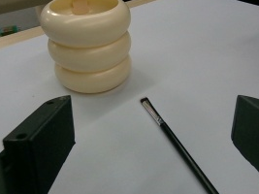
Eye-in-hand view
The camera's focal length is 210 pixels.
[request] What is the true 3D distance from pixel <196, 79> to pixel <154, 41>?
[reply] around 128 millimetres
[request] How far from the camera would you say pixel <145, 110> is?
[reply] around 248 millimetres
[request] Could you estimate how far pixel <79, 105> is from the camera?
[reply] around 254 millimetres
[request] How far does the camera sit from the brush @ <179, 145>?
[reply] around 205 millimetres
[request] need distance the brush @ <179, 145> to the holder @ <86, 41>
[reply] around 141 millimetres
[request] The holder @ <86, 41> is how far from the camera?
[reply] around 217 millimetres
